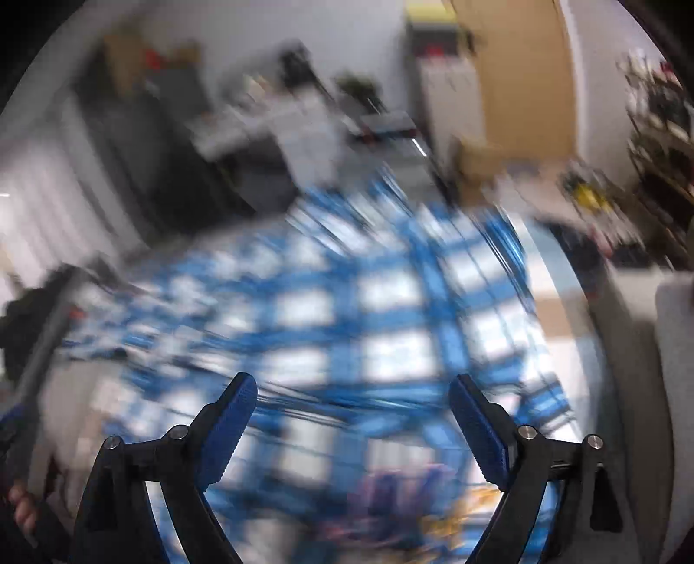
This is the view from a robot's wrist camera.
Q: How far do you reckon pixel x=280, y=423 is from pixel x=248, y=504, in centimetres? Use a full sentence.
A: The actual distance between pixel x=280, y=423 and pixel x=248, y=504 is close to 8.3 centimetres.
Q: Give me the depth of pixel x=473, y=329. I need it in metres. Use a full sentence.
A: Pixel x=473, y=329 is at a depth of 0.227 metres.
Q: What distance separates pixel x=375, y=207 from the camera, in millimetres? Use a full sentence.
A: The z-distance from the camera to pixel x=375, y=207 is 377 millimetres.
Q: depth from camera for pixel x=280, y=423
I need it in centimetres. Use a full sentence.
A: Seen from the camera, pixel x=280, y=423 lies at a depth of 21.4 centimetres.
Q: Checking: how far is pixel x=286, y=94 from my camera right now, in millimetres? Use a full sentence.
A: From the lens, pixel x=286, y=94 is about 1199 millimetres away.
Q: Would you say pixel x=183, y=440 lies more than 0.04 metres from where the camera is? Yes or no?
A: Yes
